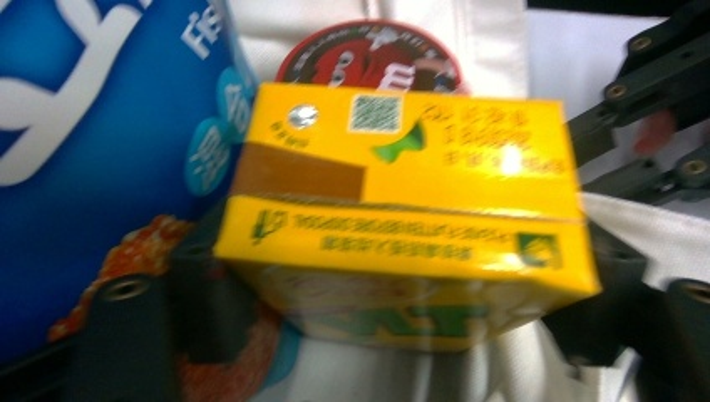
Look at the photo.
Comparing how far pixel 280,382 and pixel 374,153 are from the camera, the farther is pixel 280,382.
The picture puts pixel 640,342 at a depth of 0.07 meters.
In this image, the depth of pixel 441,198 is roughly 0.06 meters.
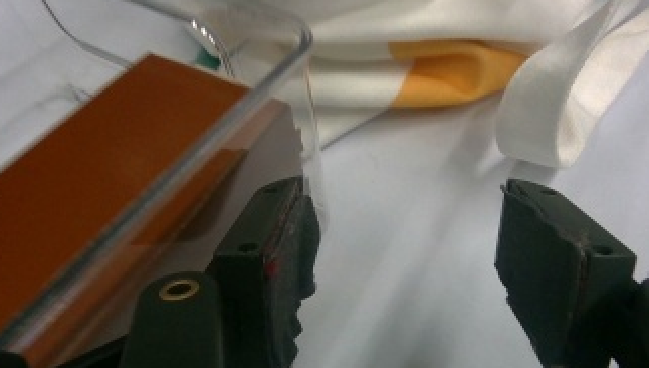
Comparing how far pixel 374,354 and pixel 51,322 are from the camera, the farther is pixel 374,354.
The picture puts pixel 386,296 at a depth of 0.14 meters.
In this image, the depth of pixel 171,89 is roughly 0.12 meters.
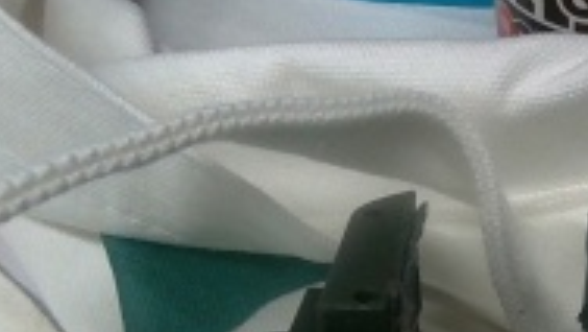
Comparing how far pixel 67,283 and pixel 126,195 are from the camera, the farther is pixel 67,283.
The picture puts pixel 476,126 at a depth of 0.10 meters.
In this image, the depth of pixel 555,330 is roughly 0.09 meters.
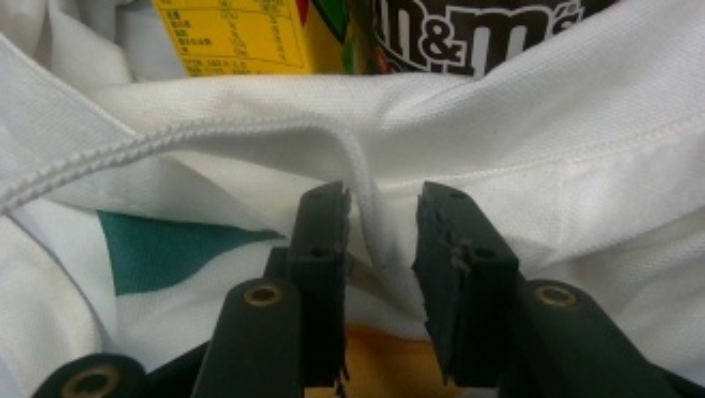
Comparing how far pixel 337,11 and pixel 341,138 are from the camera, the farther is pixel 337,11.
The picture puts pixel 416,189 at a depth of 0.10 meters.
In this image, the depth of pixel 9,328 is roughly 0.12 meters.
